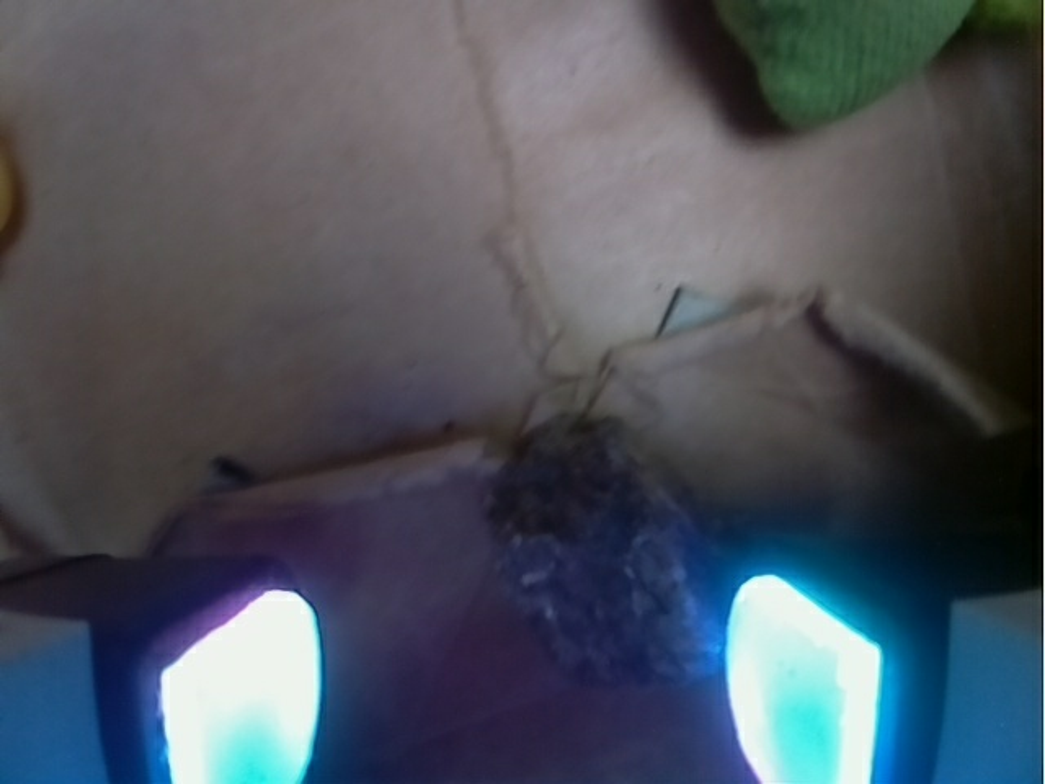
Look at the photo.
Prompt: what length is the rock
Measure in centimeters. A rough figure will do. Just the number.
Response: 4

Prompt: Would a 1.4 cm slot accommodate the rock widthwise?
Response: no

